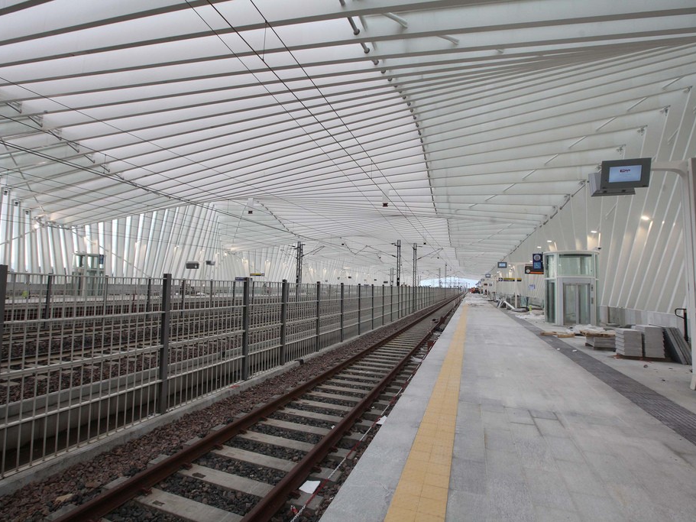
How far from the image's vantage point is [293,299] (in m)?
9.34

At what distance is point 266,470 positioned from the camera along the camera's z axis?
406 cm

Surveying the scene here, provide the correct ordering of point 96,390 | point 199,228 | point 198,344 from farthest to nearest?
point 199,228, point 198,344, point 96,390

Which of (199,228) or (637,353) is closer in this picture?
(637,353)

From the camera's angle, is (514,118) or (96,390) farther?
(514,118)

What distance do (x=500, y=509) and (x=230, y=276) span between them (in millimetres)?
52192

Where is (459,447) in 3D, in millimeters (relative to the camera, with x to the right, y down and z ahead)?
(1188, 1996, 4156)

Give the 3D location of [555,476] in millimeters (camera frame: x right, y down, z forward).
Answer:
(1905, 1981, 3594)

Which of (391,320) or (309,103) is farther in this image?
(391,320)

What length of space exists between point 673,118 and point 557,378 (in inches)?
531

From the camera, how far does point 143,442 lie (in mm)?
4658

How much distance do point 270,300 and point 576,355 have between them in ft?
26.5

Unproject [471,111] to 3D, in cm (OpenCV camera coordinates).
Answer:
(523, -639, 1659)

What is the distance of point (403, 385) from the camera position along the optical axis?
7623 mm

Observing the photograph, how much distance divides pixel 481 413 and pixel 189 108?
51.9ft

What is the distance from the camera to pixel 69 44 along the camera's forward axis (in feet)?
36.2

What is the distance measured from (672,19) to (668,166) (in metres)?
5.10

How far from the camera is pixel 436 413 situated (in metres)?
5.23

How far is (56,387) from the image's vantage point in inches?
282

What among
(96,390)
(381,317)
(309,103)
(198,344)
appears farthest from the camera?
(381,317)

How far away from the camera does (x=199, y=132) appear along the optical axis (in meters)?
18.3

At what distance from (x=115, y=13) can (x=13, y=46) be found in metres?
5.92

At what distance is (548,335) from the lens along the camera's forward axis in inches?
575
